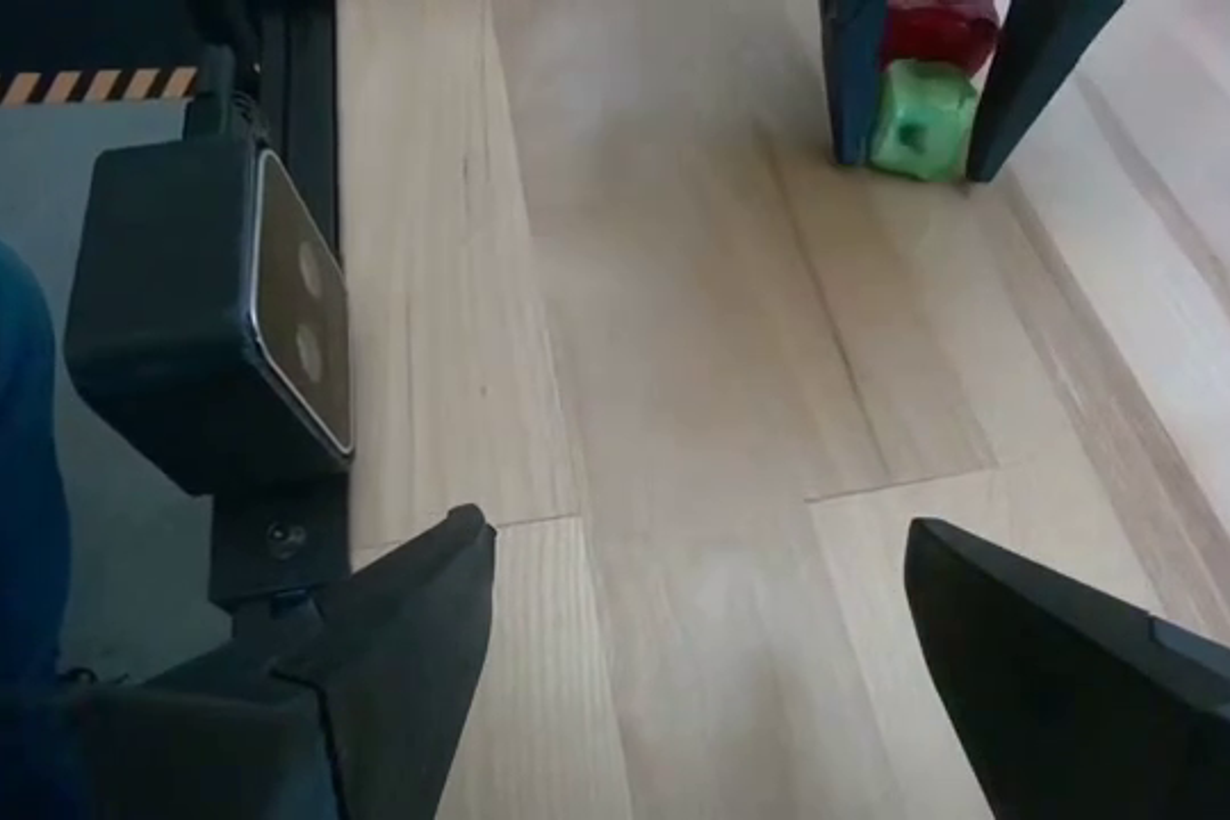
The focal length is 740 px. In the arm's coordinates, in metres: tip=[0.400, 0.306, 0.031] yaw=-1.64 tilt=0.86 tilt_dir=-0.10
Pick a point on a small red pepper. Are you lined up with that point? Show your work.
Small red pepper: at (960, 33)
Where the gripper would land if it went straight down: (692, 603)
Offset right in the picture ~ 0.079 m
Offset up in the picture ~ 0.157 m
Picture right, in the arm's axes = (cos(yaw), sin(yaw)) = (cos(-1.64), sin(-1.64)) = (-0.069, -0.998)
Picture up, in the arm's axes = (-sin(yaw), cos(yaw)) = (0.998, -0.069)
Move = offset right * picture right + offset up * picture up = 0.079 * (-0.069, -0.998) + 0.157 * (0.998, -0.069) = (0.151, -0.090) m
New position = tip + move = (0.400, 0.306) + (0.151, -0.090) = (0.551, 0.216) m
Length of the move = sqrt(0.151**2 + (-0.090)**2) = 0.176 m
Lined up (within 0.02 m)? 0.176 >= 0.02, so no
